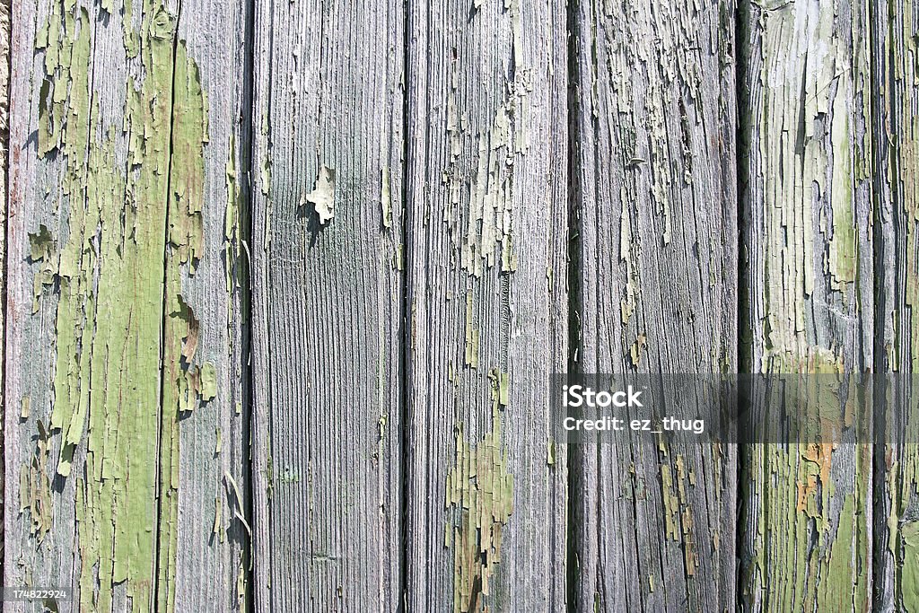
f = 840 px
Operator: Could you tell me how long the flaking paint chip at (323, 195) is in the real world?
Robot: Somewhere around 3.5 centimeters.
Operator: Set the gripper width for the flaking paint chip at (323, 195): how wide is it?
Robot: Approximately 1.7 centimeters.
Operator: Tell me the distance from the camera to the flaking paint chip at (323, 195).
Robot: Around 50.0 centimeters.
